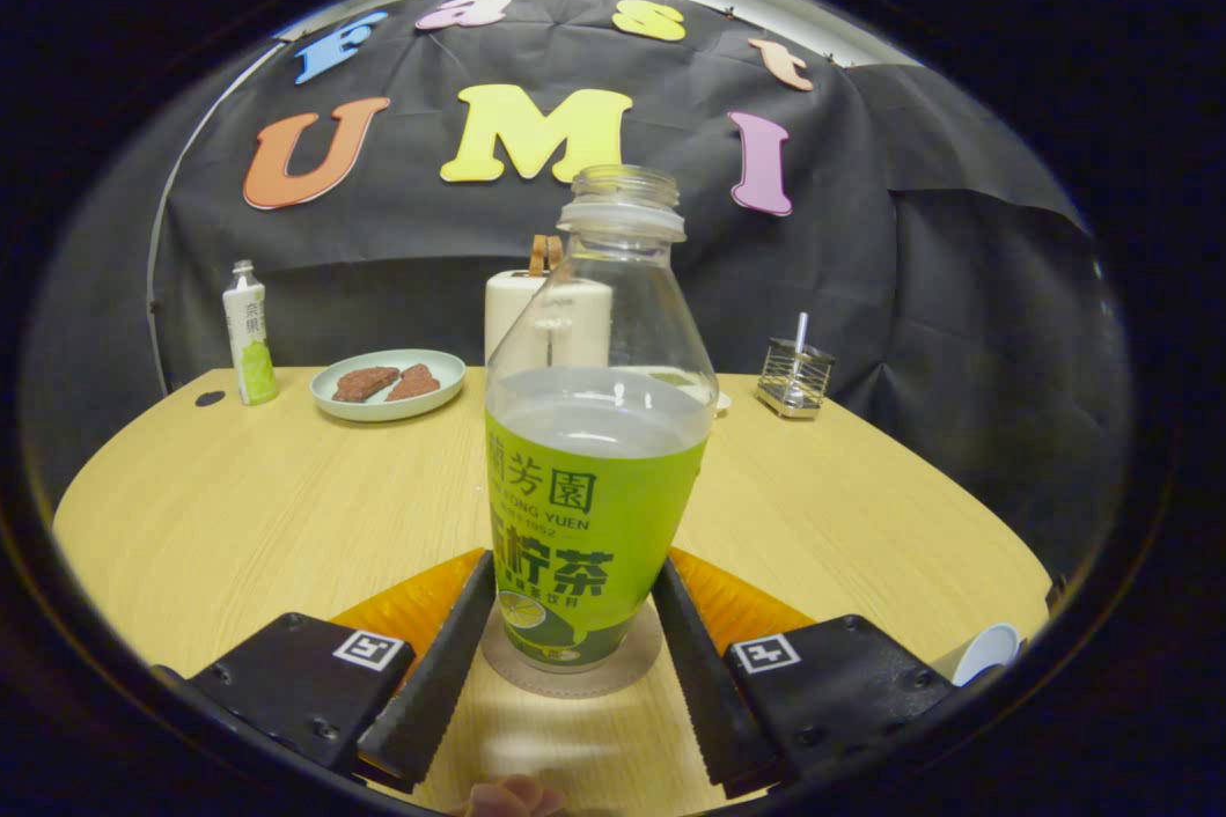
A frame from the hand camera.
How much jaw opening does the bottle at (600, 375) require in inches?
=> Approximately 2.3 inches.
What is the direct line distance between the coaster at (621, 670) and the bottle at (600, 375) in inches?
=> Approximately 6.2 inches.
Who's farther from the camera here, the bottle at (600, 375) or the coaster at (621, 670)?
=> The coaster.
